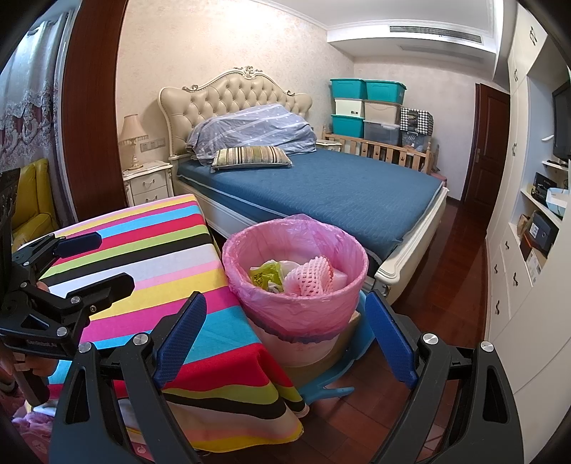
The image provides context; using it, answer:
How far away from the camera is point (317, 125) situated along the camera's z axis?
122.77 inches

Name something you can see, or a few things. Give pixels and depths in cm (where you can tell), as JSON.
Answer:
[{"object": "pink foam net", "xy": [312, 275]}, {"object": "yellow-green wrapper", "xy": [264, 275], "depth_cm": 37.0}]

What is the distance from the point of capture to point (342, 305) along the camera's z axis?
0.28 meters

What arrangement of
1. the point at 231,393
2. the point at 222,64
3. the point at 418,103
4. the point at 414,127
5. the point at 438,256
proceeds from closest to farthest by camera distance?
the point at 231,393 → the point at 438,256 → the point at 222,64 → the point at 414,127 → the point at 418,103

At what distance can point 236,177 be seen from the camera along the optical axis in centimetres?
128.1

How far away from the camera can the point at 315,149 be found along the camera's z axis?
2372 millimetres

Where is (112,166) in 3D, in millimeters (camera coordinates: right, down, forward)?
(-755, -301, 692)

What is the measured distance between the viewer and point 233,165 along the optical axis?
4.563 ft

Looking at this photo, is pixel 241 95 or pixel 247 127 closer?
pixel 247 127

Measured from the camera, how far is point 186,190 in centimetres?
174.7

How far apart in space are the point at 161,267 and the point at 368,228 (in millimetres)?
677

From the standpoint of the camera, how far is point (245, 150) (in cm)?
142.9

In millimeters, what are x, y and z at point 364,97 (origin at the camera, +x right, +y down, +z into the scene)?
(1176, -2097, 2704)

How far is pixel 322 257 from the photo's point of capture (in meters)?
0.36

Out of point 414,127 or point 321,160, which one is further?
point 414,127

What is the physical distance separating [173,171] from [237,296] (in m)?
1.97

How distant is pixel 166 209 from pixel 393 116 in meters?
3.08

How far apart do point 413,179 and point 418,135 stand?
1.51m
